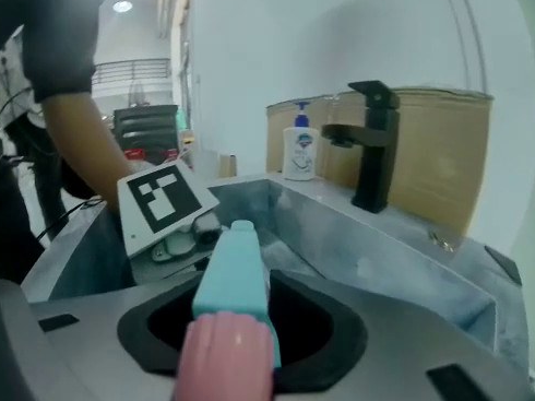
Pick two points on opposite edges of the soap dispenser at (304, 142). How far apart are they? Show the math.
Actual size ~ 7.2 cm
Edge pixels: (284, 142), (317, 142)
Size in the image = 317 - 284 = 33 px
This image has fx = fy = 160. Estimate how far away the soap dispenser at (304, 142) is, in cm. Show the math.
Distance = focal length * actual size / size in the image = 160 * 7.2 / 33 = 34.9 cm
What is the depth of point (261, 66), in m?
0.568
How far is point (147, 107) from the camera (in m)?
1.014
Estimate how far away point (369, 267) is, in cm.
17.8
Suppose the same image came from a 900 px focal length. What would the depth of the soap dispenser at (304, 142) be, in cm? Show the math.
Distance = focal length * actual size / size in the image = 900 * 7.2 / 33 = 196.4 cm
